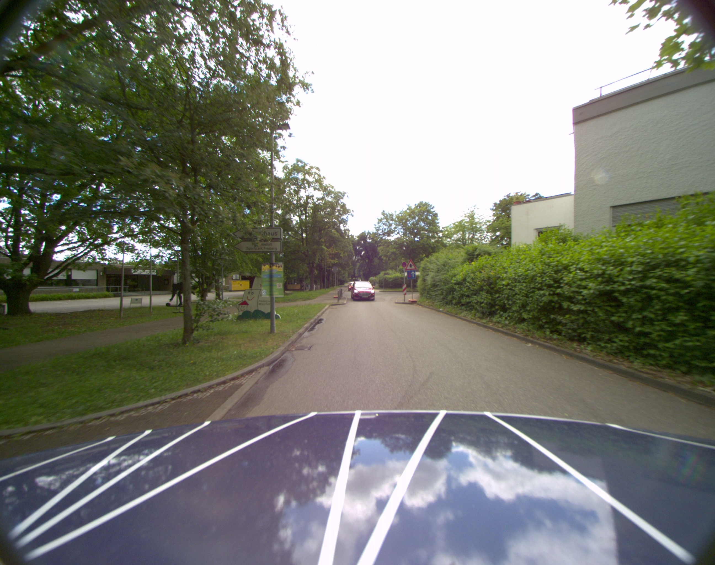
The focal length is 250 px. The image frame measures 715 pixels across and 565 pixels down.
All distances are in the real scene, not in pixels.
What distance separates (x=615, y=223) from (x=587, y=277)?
7357 millimetres

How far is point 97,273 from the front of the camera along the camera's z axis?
31.4 metres

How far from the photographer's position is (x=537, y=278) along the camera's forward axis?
20.0ft

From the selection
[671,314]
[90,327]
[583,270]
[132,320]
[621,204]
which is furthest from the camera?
[132,320]

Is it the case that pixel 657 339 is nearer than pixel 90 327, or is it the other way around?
pixel 657 339

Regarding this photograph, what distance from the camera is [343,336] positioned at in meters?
7.84

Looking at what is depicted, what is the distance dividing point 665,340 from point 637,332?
1.34 ft

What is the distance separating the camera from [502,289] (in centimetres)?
853

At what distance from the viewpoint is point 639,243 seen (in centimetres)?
421

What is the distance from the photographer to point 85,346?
24.5ft

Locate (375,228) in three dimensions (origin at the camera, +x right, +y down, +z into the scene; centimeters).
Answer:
(252, -852, 3798)

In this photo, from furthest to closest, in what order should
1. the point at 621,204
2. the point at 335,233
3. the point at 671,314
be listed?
the point at 335,233
the point at 621,204
the point at 671,314

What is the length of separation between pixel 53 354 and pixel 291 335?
6.09 m

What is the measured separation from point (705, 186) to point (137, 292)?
50502 mm

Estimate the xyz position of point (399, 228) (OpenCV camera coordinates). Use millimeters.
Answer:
(6308, -8900, 39344)

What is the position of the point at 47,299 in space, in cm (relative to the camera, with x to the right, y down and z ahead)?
(-3216, 142, 2595)

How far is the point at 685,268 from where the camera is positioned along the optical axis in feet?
11.1

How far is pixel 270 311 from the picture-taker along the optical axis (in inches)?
418

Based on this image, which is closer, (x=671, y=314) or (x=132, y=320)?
(x=671, y=314)

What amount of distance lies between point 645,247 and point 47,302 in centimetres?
4117

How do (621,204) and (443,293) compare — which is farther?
(443,293)

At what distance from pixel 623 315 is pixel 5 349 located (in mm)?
14667

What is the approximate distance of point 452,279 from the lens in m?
12.1
